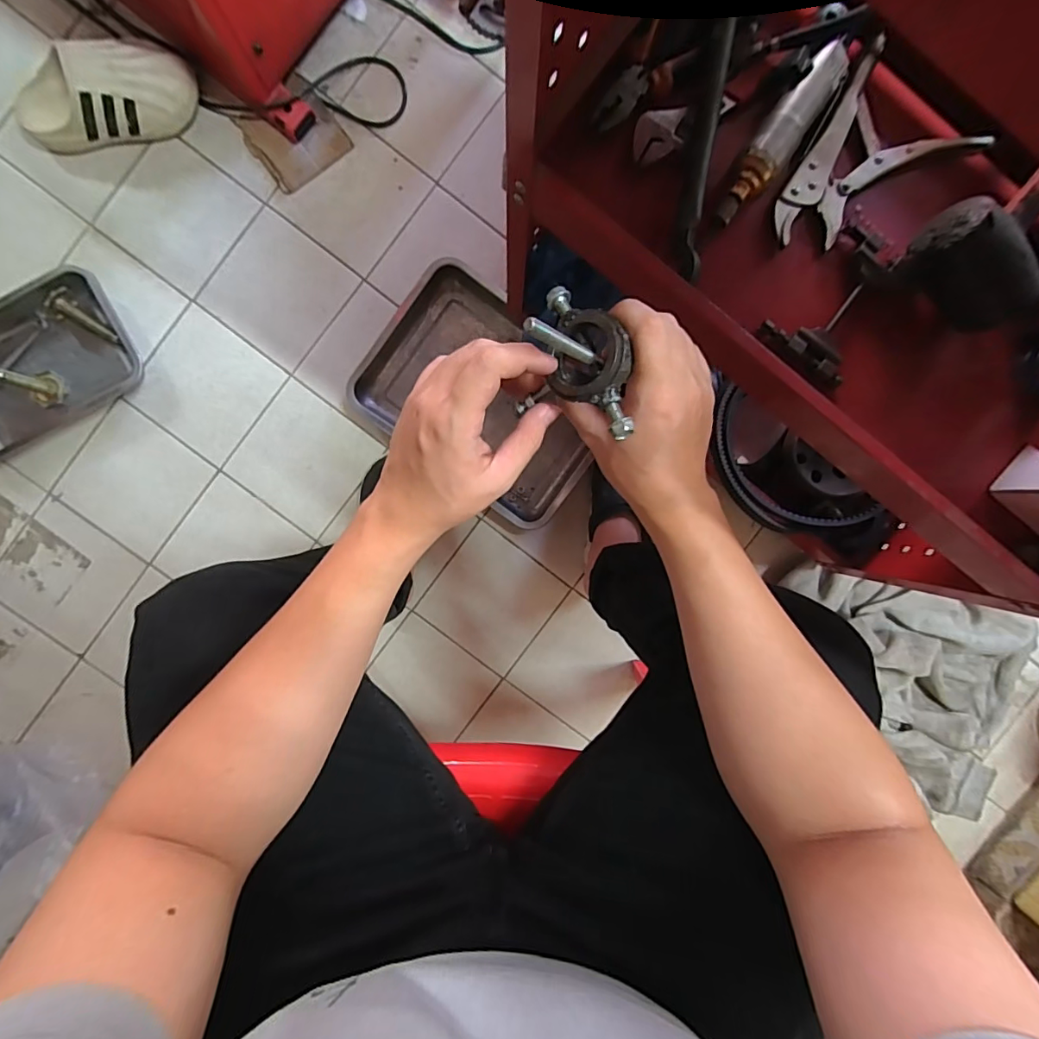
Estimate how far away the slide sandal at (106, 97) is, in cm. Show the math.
Edges: (16, 99), (199, 91)
Physical size parallel to the image plane ≈ 27.2 cm
Size in pixels = √((199 − 16)² + (99 − 91)²) = 183 px
Focal length ≈ 480 px
Depth = focal length × physical size ÷ size in pixels = 480 × 27.2 ÷ 183 = 71.3 cm
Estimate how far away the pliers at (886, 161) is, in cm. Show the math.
Edges: (776, 240), (993, 137)
Physical size parallel to the image plane ≈ 22.4 cm
Size in pixels = √((993 − 776)² + (240 − 137)²) = 240 px
Depth = focal length × physical size ÷ size in pixels = 480 × 22.4 ÷ 240 = 44.8 cm
